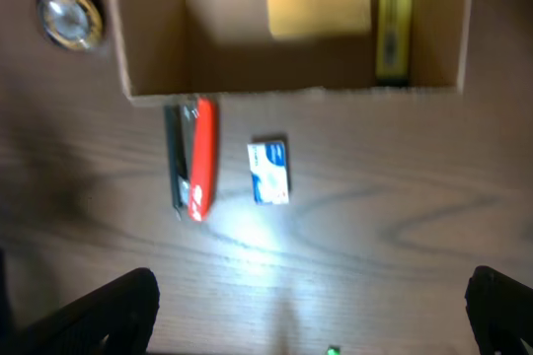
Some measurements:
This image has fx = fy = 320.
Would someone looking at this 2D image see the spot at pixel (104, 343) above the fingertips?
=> No.
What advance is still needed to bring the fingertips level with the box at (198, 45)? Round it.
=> Approximately 0.21 metres.
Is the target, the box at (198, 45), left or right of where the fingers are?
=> It's left for the box at (198, 45).
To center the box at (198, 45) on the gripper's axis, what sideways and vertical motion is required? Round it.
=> Move 0.09 metres left and 0.06 metres up.
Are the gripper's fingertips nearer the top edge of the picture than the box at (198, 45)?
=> No.
